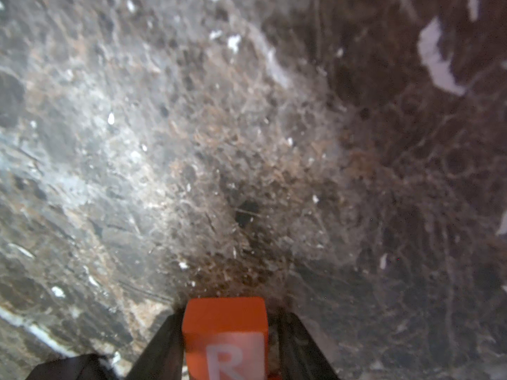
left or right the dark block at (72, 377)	left
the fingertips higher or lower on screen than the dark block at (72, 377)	higher
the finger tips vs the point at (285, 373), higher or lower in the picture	higher
